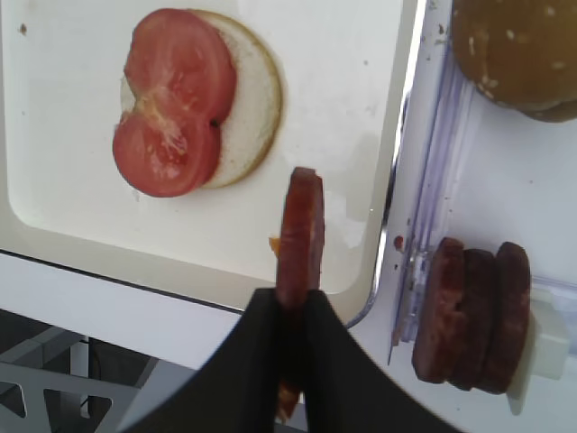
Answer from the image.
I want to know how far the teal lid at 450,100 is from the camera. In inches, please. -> I can't spot any teal lid.
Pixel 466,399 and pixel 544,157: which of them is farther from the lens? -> Looking at pixel 466,399 and pixel 544,157, the one further back is pixel 466,399.
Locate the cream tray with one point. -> 63,226
